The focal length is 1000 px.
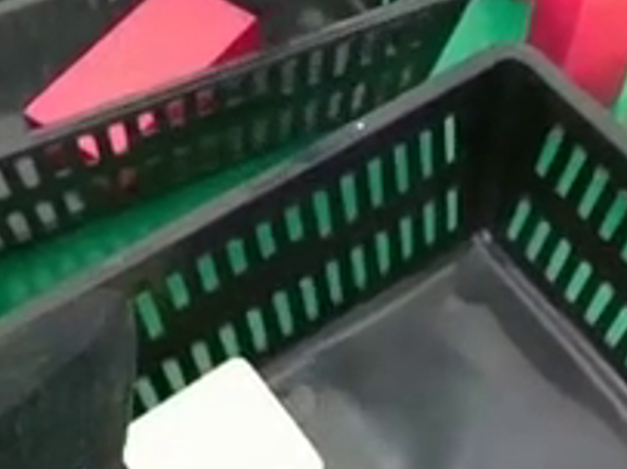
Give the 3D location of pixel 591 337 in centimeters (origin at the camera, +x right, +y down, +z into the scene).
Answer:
(6.3, 2.3, 22.6)

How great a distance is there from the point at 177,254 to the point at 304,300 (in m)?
0.05

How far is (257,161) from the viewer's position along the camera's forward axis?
25.8 cm

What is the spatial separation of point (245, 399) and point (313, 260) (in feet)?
0.12

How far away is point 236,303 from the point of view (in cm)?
21.0

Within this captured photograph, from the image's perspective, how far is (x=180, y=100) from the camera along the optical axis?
216 mm

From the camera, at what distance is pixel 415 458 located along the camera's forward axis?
0.22 meters

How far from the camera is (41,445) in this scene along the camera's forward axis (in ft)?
0.27

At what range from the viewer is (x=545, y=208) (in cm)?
21.9

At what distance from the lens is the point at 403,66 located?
0.24 meters

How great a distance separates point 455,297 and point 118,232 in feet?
0.28

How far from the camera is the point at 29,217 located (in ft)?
0.76

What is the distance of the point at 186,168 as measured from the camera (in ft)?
0.80

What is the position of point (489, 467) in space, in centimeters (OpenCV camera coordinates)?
(3.8, 5.0, 21.7)

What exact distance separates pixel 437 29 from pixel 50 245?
0.11 metres

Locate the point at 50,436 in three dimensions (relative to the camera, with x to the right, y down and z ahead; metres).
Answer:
(-0.022, 0.017, 0.084)

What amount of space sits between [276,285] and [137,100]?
49mm

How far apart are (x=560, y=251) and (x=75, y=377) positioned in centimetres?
16.5
